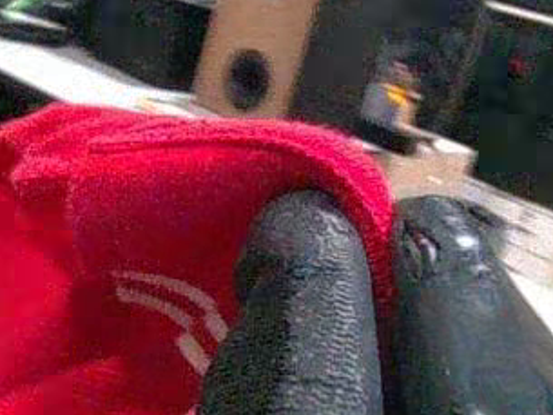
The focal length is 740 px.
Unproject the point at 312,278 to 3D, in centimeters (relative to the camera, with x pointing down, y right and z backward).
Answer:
(0.7, 0.3, -7.0)

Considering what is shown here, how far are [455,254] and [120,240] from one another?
0.187 ft

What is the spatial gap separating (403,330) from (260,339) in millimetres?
14

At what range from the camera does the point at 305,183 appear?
0.294 feet

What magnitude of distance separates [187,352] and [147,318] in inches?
0.40

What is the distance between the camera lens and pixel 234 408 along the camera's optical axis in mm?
62

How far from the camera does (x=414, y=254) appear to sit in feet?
0.25

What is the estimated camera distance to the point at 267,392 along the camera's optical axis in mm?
61

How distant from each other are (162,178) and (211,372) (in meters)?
0.04

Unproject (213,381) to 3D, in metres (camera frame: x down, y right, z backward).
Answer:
(0.015, -0.005, -0.066)

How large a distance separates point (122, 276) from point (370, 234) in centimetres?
5.4

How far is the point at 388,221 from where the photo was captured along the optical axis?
0.08 metres

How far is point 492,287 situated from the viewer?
2.82 inches

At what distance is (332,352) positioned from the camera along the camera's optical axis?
2.48 inches

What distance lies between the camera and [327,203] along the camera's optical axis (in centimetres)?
8.3

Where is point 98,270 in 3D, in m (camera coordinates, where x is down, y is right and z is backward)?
(0.010, -0.028, -0.121)

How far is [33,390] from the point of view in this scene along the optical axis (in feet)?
0.45
